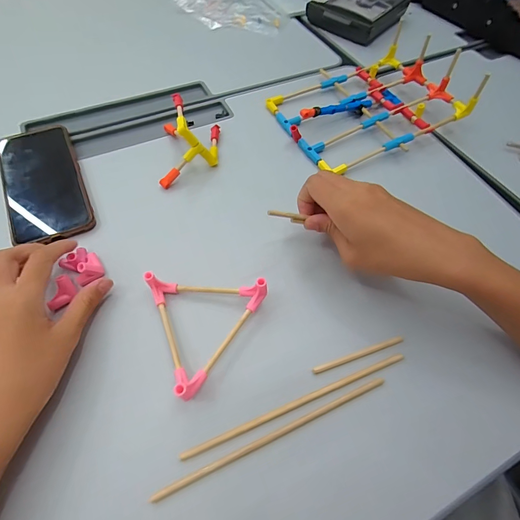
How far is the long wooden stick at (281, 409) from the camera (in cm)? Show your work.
Opposite edges: (179, 458), (400, 355)
True size ≈ 19.1 cm
Size in the image = √((400 - 179)² + (458 - 355)²) = 244 px
Focal length ≈ 320 px
Distance = focal length · true size / size in the image = 320 · 19.1 / 244 = 25.0 cm
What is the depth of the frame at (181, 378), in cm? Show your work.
Opposite edges: (189, 286), (189, 400)
True size ≈ 9.6 cm
Size in the image = 400 - 286 = 114 px
Distance = focal length · true size / size in the image = 320 · 9.6 / 114 = 26.9 cm
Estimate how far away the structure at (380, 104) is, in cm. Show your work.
Opposite edges: (296, 143), (460, 49)
True size ≈ 25.1 cm
Size in the image = √((460 - 296)² + (143 - 49)²) = 189 px
Distance = focal length · true size / size in the image = 320 · 25.1 / 189 = 42.5 cm
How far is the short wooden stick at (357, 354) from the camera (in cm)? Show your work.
Opposite edges: (312, 372), (402, 338)
True size ≈ 8.2 cm
Size in the image = √((402 - 312)² + (372 - 338)²) = 96 px
Distance = focal length · true size / size in the image = 320 · 8.2 / 96 = 27.3 cm
